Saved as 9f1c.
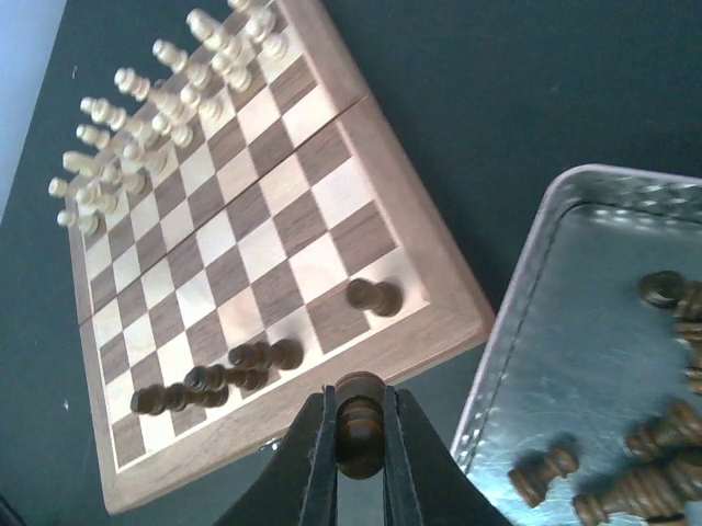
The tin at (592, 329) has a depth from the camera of one hundred eighty-two millimetres.
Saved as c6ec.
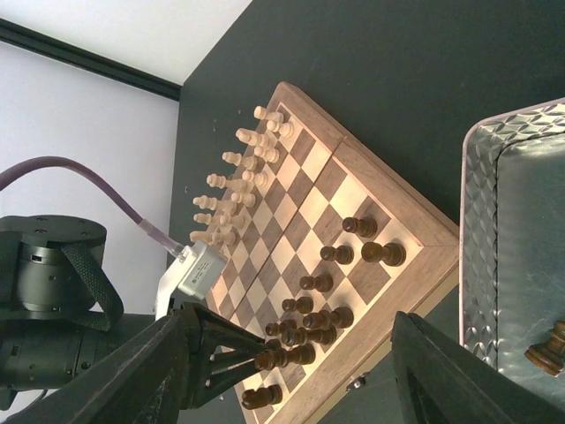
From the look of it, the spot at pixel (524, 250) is two hundred millimetres from the camera.
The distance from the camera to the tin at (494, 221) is two hundred thirteen millimetres.
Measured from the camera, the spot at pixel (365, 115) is three hundred twenty millimetres away.
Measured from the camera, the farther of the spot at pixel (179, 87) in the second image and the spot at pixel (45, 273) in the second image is the spot at pixel (179, 87) in the second image.
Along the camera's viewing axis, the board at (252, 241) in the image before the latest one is two hundred sixty-two millimetres out.
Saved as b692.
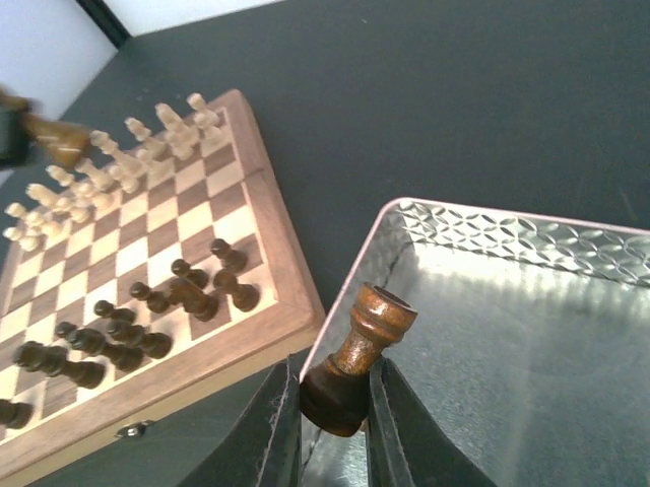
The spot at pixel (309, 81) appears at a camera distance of four hundred five millimetres.
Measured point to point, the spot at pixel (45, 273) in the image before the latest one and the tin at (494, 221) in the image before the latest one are two hundred eighty-eight millimetres apart.
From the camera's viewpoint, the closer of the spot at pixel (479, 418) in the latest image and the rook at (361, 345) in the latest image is the rook at (361, 345) in the latest image.
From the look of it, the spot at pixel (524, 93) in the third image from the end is two hundred eighteen millimetres from the camera.
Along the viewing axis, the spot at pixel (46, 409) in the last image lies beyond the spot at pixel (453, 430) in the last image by seventy-nine millimetres.
